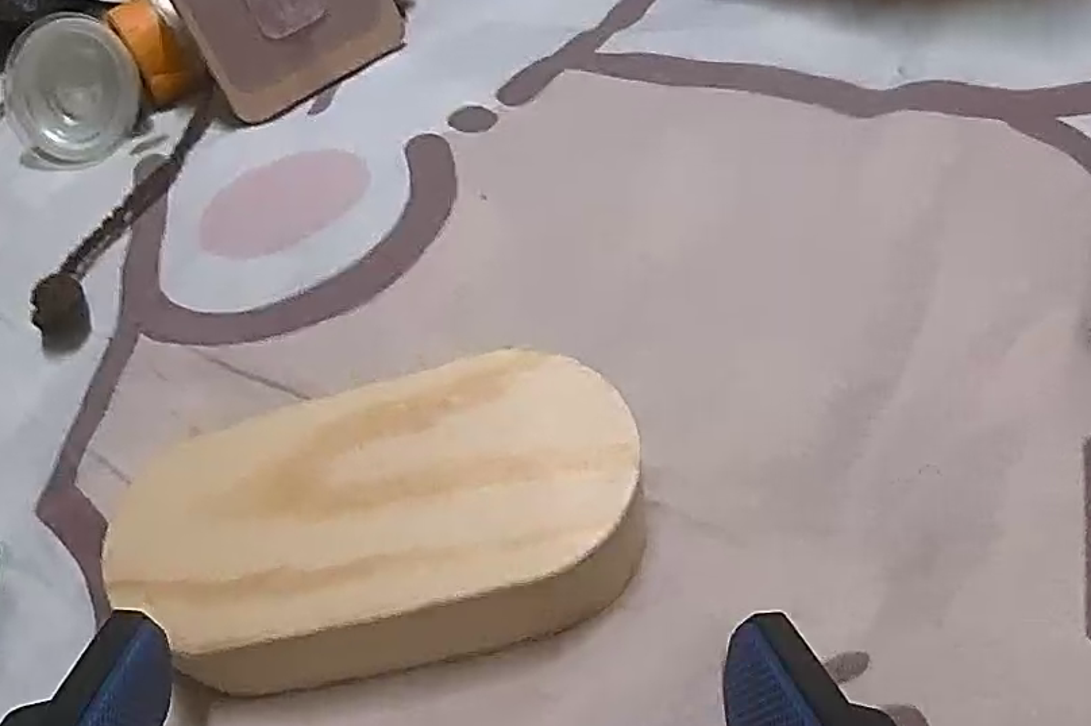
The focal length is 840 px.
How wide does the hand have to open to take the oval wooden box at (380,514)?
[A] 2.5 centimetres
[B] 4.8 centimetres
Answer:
[B] 4.8 centimetres
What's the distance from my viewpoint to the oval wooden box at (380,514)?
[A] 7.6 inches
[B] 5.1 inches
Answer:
[B] 5.1 inches
